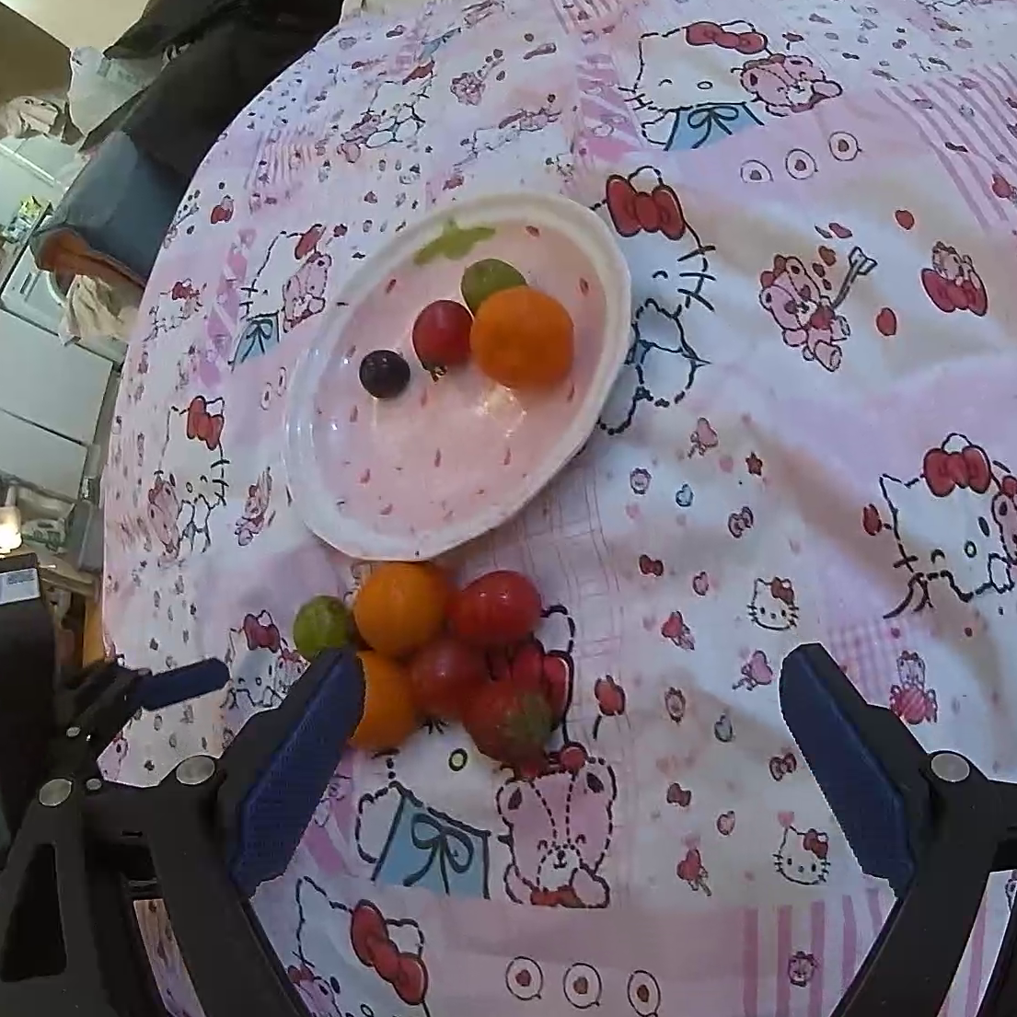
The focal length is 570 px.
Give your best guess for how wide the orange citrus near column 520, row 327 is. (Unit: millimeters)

approximately 42 mm

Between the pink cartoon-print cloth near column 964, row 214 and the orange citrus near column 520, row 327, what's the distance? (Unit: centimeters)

approximately 18.9 cm

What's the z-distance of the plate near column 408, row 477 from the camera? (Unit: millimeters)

approximately 268 mm

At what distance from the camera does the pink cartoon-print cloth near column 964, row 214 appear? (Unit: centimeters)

approximately 16.2 cm

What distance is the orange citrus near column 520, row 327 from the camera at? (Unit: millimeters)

approximately 221 mm

